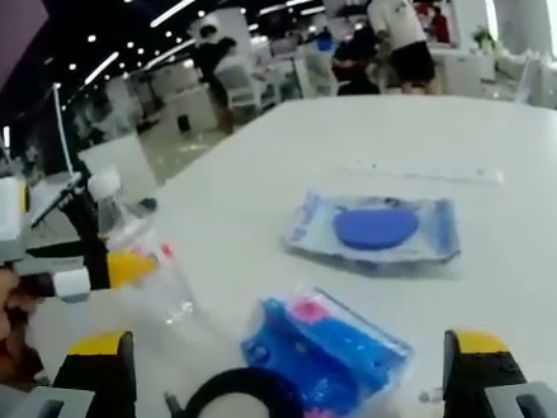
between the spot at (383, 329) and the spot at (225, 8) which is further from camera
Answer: The farther one is the spot at (225, 8).
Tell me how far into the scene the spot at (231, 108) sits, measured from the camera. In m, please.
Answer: It's 3.00 m away.
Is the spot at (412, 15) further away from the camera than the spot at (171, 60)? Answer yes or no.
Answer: no
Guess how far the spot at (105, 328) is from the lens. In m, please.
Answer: The depth is 0.29 m.
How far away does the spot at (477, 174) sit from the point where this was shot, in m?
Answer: Close to 0.36 m.
